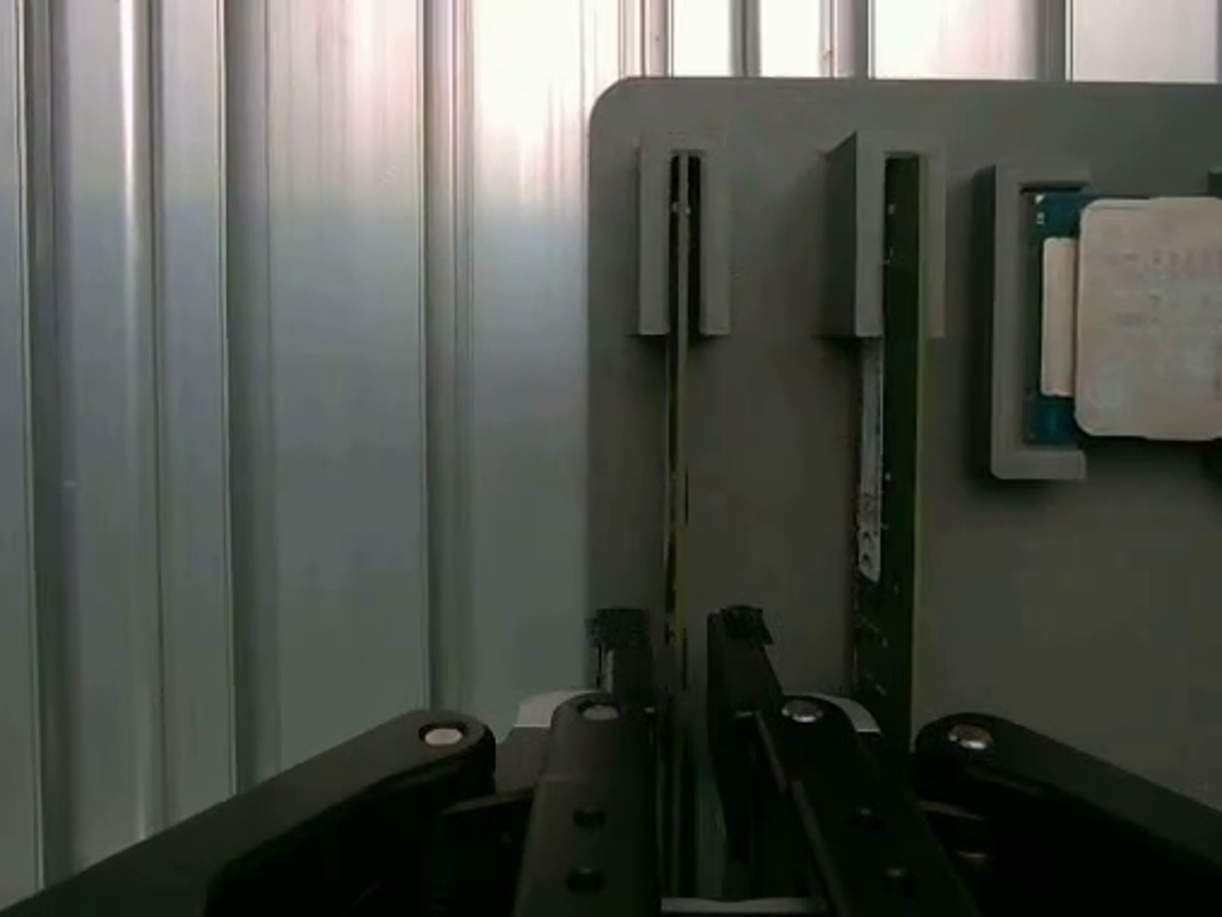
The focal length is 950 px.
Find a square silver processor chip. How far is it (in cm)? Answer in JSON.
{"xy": [1191, 321], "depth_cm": 16.7}
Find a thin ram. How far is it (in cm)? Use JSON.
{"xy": [679, 391], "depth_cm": 15.5}
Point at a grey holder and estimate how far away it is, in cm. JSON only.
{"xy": [1117, 629], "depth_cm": 18.2}
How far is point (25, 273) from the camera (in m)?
0.19
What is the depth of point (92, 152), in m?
0.19
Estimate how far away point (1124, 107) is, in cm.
18.1
